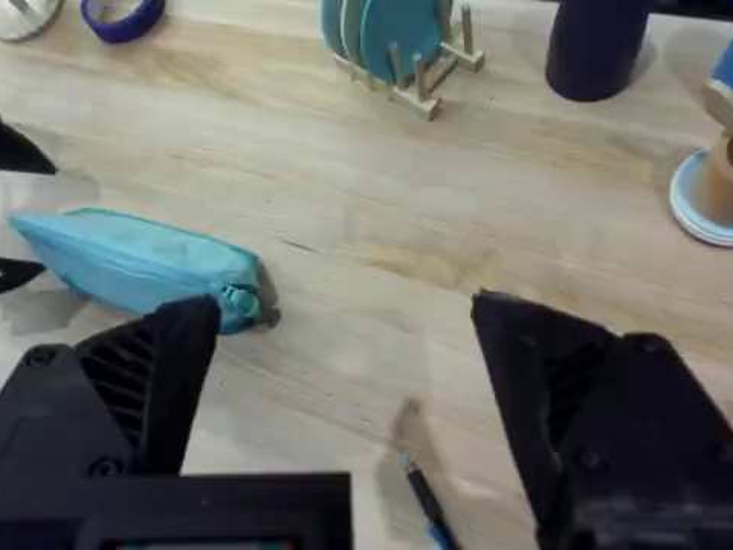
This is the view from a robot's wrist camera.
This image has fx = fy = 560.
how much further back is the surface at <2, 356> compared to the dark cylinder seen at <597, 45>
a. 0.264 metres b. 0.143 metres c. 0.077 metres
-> c
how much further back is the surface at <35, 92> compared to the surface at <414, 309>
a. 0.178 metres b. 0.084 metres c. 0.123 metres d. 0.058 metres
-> a
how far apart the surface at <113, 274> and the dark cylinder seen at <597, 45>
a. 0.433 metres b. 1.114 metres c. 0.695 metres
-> a
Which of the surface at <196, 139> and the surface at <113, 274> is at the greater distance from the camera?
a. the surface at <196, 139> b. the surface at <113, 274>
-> a
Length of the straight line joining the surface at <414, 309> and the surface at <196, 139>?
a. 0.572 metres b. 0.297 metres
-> b
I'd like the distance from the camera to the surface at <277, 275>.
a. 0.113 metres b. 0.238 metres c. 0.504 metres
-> c
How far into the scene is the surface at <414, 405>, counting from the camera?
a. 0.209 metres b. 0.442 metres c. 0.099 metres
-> b
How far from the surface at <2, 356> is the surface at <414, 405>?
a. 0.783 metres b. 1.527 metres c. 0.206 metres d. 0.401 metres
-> d
